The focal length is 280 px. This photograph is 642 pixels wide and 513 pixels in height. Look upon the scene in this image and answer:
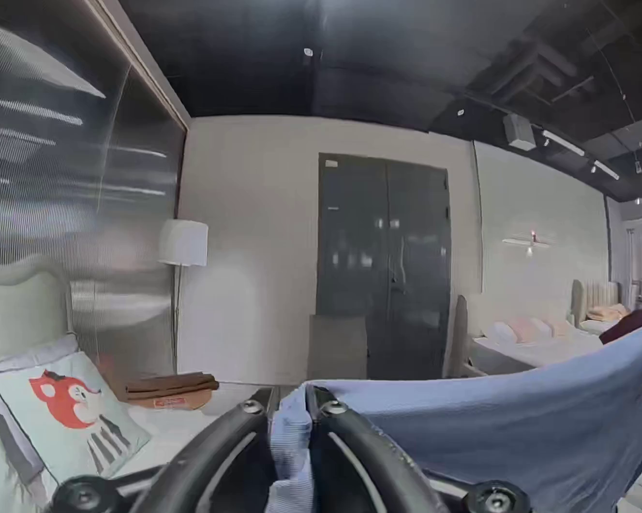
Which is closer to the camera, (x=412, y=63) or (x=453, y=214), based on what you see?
(x=412, y=63)

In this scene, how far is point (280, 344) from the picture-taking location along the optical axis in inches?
96.42

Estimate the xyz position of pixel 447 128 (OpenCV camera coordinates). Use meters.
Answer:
(1.532, -1.538, 2.889)

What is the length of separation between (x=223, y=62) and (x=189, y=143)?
1.063m

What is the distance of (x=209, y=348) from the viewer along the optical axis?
91.40 inches

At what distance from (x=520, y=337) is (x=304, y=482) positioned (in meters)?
2.932

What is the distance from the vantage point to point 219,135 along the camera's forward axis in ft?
8.357

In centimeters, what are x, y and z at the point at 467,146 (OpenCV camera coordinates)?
(180.0, -135.6, 293.0)

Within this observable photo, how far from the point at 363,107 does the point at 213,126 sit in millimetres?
1552

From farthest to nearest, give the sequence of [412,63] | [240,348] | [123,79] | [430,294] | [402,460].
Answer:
1. [430,294]
2. [240,348]
3. [412,63]
4. [123,79]
5. [402,460]

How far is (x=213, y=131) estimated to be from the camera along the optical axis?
254.0 centimetres

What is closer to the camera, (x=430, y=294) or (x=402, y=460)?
(x=402, y=460)

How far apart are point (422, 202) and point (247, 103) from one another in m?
2.121

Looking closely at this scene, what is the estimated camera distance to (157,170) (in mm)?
1993

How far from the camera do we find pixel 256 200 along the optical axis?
99.88 inches

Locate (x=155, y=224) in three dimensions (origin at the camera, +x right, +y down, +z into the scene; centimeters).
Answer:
(-135.4, -28.8, 198.7)

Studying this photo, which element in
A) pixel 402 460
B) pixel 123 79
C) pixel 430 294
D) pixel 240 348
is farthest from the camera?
pixel 430 294

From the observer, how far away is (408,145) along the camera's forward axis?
2.807 m

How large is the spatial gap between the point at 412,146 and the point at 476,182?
890 mm

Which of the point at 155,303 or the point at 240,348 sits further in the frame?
the point at 240,348

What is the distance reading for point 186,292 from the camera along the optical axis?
2334 millimetres

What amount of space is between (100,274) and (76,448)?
1.150 meters

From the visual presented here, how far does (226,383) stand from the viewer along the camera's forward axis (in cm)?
231.5
